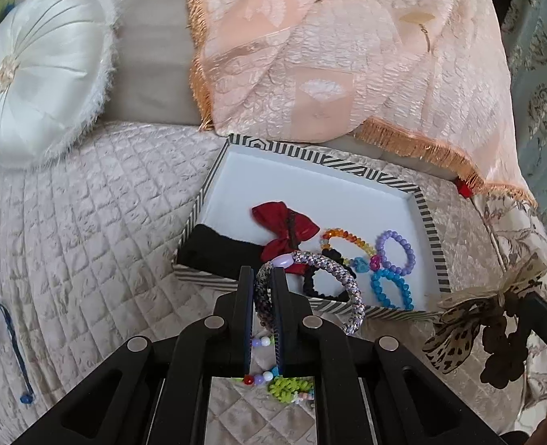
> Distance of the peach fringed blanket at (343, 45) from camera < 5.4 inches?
nope
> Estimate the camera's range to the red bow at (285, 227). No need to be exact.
Depth: 29 centimeters.
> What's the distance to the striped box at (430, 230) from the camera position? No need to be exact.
33 centimeters or so.
